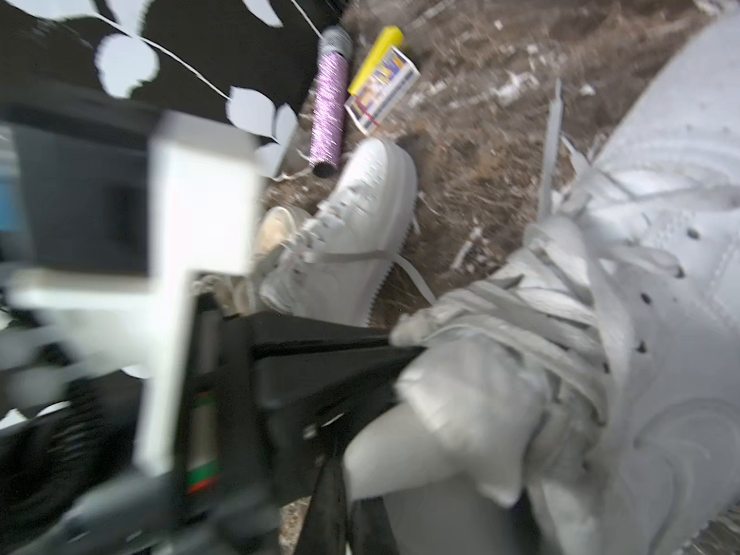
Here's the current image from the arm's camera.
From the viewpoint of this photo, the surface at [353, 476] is 81 mm away.
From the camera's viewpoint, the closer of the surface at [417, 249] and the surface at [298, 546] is the surface at [298, 546].
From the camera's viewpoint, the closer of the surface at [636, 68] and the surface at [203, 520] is the surface at [203, 520].
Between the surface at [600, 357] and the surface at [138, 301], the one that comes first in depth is the surface at [138, 301].
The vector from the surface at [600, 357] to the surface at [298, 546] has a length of 96 mm.
